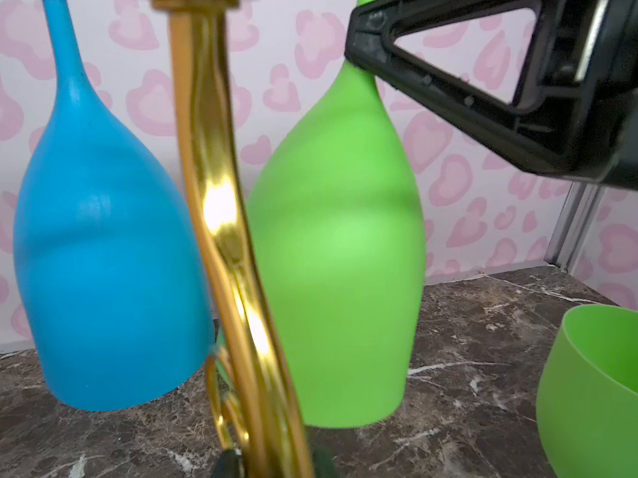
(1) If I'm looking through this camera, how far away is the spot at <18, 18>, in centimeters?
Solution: 32.7 cm from the camera.
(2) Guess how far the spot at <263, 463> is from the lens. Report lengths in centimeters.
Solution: Looks like 7.6 cm.
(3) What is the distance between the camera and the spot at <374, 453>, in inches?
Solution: 14.0 in, roughly.
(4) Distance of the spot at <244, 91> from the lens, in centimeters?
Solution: It's about 43.2 cm away.
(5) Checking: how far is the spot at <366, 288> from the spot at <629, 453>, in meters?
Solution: About 0.180 m, straight-line.
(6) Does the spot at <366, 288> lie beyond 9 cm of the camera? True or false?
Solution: True.
